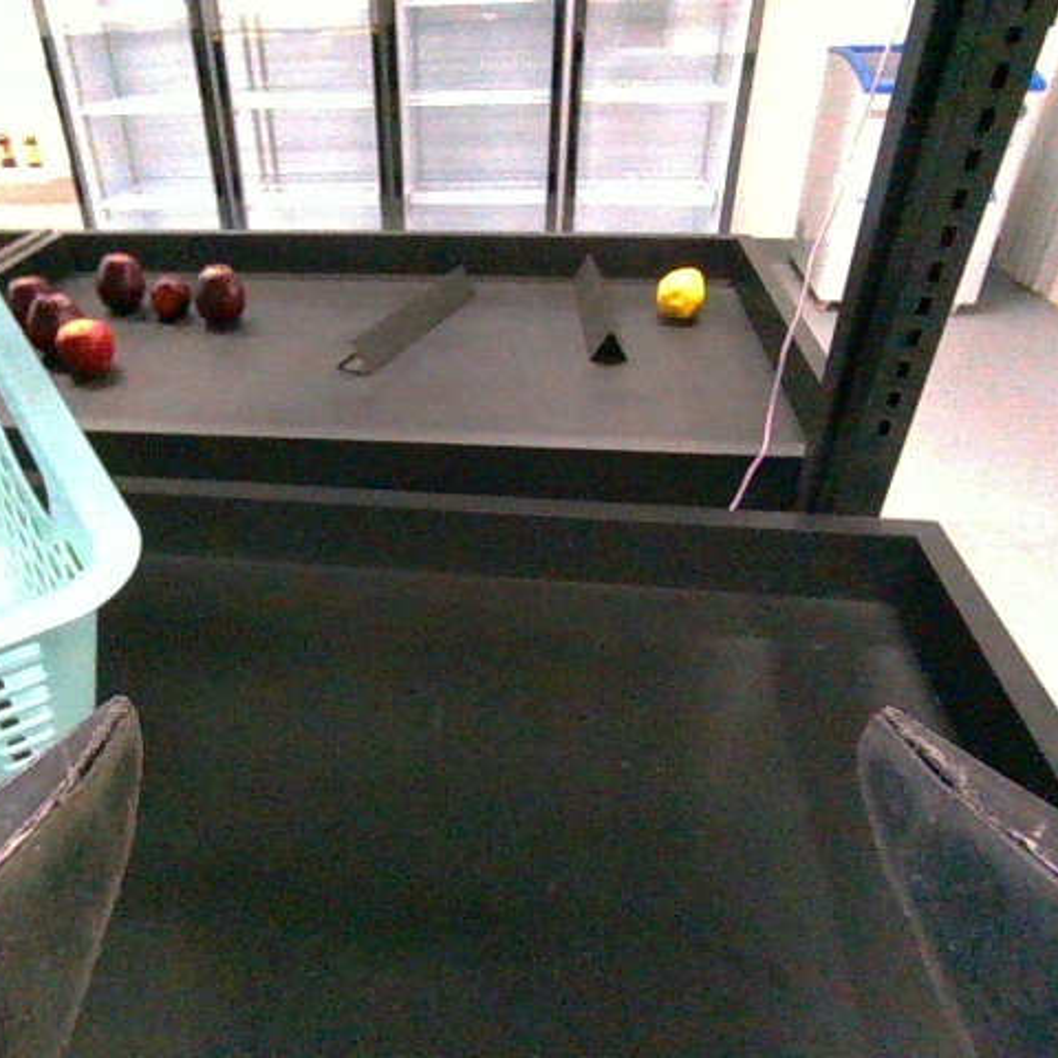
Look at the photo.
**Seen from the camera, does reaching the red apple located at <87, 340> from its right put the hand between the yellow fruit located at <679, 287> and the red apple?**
Yes

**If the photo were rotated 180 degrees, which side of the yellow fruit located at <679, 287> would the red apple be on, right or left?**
Right

